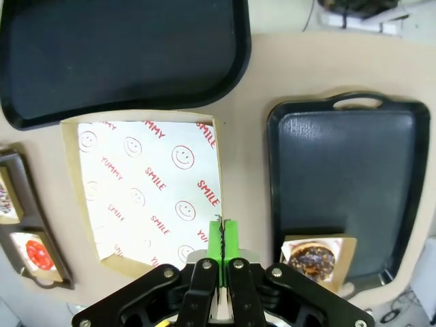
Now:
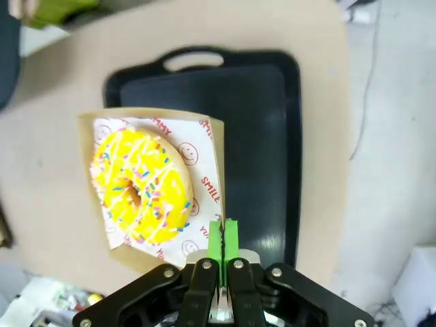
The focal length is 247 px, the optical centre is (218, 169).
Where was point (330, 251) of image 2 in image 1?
[416, 251]
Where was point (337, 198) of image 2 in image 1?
[428, 211]
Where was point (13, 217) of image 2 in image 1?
[80, 254]
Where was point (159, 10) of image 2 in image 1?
[320, 42]
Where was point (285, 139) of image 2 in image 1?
[408, 170]
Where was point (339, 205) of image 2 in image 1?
[428, 216]
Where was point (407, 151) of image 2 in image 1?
hidden
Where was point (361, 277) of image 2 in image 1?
hidden
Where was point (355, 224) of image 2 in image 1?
hidden
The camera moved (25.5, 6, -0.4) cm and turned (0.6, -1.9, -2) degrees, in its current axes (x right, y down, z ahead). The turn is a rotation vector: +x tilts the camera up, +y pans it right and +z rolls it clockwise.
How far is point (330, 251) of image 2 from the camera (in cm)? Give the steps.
Same point in image 1: (416, 251)
Lens distortion: too large to triangulate
Estimated depth ≈ 39.7 cm
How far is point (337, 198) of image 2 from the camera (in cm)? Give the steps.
Same point in image 1: (428, 211)
Lens distortion: too large to triangulate
Estimated depth ≈ 36.4 cm
